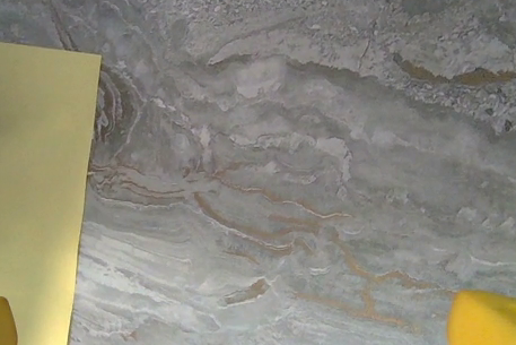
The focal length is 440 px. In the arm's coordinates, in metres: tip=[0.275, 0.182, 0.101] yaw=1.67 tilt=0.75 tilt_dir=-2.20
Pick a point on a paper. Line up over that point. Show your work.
Paper: pixel (11, 105)
Spot straight below the gripper: (363, 247)
Gap right in the image: about -0.226 m
Gap up in the image: about 0.073 m
Image right, in the arm's axes = (cos(yaw), sin(yaw)) = (cos(1.67), sin(1.67)) = (-0.099, 0.995)
Image up, in the arm's axes = (-sin(yaw), cos(yaw)) = (-0.995, -0.099)
Move = gap right * image right + gap up * image up = -0.226 * (-0.099, 0.995) + 0.073 * (-0.995, -0.099) = (-0.050, -0.232) m
Target = tip + move = (0.275, 0.182) + (-0.050, -0.232) = (0.225, -0.050) m
Distance to move = sqrt((-0.050)^2 + (-0.232)^2) = 0.237 m
Lined up before the move (within 0.02 m)? 0.237 >= 0.02, so no
